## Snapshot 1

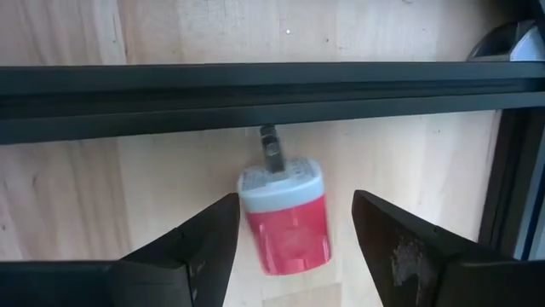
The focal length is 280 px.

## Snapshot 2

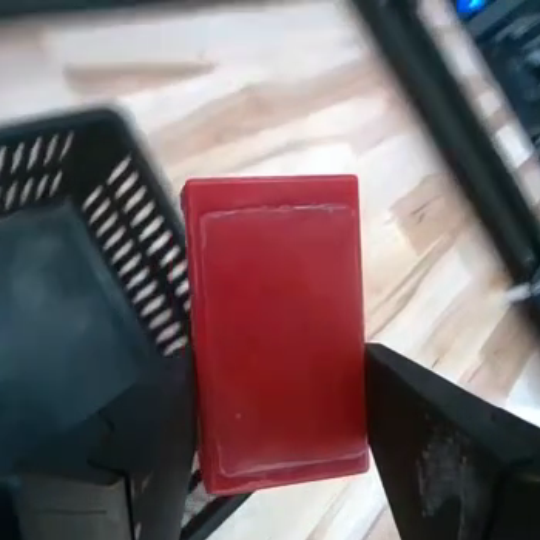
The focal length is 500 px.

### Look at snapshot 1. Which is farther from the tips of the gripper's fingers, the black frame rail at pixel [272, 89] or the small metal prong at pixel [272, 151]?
black frame rail

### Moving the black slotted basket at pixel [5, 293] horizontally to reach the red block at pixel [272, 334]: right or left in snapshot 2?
right

